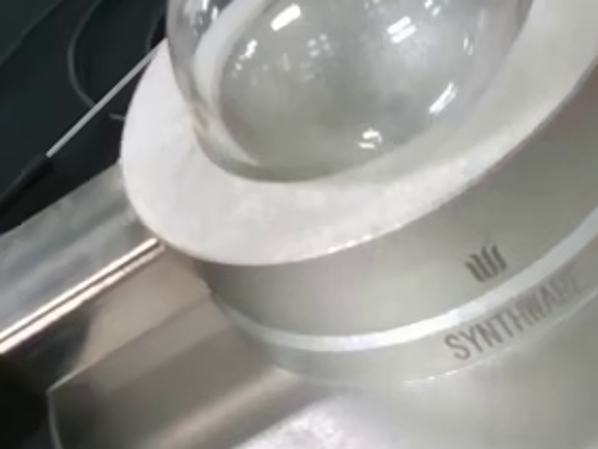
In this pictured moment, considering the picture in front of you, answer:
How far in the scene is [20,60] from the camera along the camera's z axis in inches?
19.11

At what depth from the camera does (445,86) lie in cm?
15.9

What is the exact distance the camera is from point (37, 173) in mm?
419

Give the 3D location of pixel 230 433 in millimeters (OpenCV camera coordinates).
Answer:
(-10, 30, 189)

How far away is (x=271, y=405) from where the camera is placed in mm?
189

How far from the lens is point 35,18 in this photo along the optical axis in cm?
50.3

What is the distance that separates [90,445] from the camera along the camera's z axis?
0.199 m

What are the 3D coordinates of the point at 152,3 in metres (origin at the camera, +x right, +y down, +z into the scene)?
(-0.053, -0.080, 0.467)

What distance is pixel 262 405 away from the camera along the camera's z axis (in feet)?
0.622

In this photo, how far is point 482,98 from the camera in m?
0.158

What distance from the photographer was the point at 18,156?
44.1 centimetres
